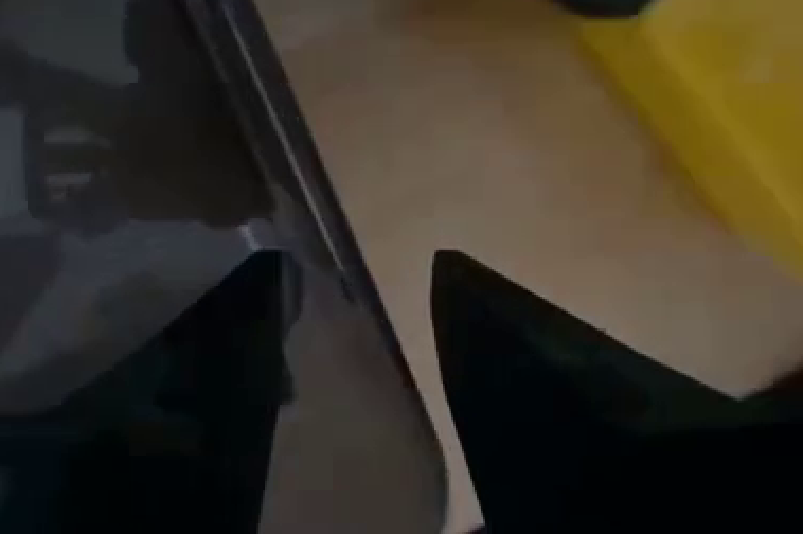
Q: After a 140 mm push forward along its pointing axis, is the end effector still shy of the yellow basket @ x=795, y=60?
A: no
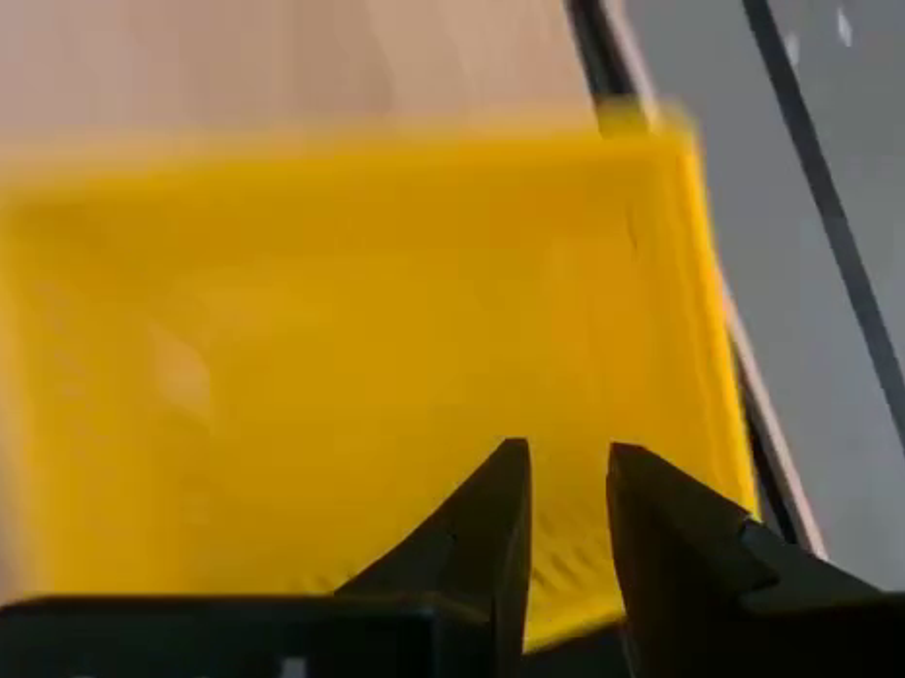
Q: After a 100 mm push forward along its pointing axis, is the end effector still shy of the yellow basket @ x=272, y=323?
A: no
